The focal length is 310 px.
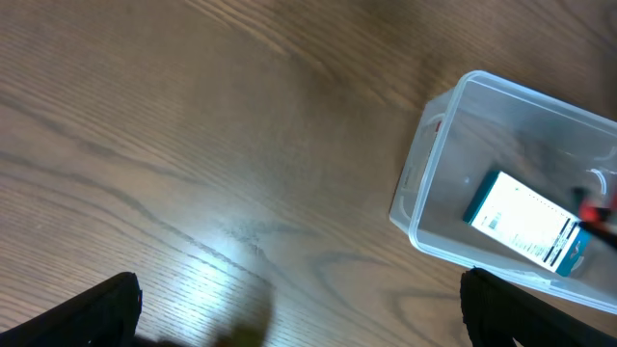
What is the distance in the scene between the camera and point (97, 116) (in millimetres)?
357

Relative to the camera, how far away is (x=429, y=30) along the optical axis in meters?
0.393

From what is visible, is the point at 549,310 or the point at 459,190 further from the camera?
the point at 459,190

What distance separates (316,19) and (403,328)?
15.95 inches

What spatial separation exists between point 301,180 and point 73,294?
0.298 meters

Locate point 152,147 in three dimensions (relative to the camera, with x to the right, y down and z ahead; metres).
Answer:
(-0.185, -0.032, 0.365)

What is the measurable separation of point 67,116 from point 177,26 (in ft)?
0.532

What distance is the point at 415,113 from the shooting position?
39.6 centimetres

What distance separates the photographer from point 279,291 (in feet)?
1.268

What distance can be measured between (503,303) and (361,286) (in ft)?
1.119

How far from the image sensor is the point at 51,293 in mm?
360

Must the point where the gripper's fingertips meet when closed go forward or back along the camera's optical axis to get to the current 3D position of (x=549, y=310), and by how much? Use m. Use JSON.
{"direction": "back", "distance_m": 0.029}

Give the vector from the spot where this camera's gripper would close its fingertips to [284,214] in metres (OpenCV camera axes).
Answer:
(-0.030, 0.015, 0.288)

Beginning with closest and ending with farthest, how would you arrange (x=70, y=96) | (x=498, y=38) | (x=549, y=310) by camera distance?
(x=549, y=310), (x=70, y=96), (x=498, y=38)

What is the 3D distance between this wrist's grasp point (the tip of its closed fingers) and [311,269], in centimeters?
30.6

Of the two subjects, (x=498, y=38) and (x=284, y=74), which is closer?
(x=284, y=74)

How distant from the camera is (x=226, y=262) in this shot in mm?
379

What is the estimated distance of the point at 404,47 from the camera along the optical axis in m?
0.391

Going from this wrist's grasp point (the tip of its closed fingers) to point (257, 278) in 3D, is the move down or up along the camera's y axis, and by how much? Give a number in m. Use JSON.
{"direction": "down", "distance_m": 0.093}

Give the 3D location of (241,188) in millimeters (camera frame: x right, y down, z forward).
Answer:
(-83, 16, 377)

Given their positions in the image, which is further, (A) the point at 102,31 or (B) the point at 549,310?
(A) the point at 102,31

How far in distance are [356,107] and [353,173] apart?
0.266 feet

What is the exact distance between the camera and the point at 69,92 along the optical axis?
13.90 inches

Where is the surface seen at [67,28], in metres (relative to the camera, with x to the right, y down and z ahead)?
(-0.275, -0.166, 0.350)

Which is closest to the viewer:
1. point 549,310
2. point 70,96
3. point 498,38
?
point 549,310

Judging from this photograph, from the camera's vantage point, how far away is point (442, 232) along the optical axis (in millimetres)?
405

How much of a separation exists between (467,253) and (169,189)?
1.186 feet
